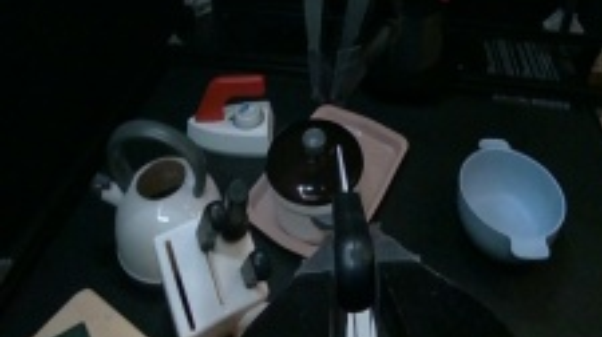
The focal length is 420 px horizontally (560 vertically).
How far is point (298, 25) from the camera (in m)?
0.750
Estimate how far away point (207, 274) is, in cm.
30.0
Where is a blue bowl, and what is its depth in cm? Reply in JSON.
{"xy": [509, 199], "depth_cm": 48.6}
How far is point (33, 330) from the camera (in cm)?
39.0
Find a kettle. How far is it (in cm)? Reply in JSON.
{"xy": [159, 204], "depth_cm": 40.8}
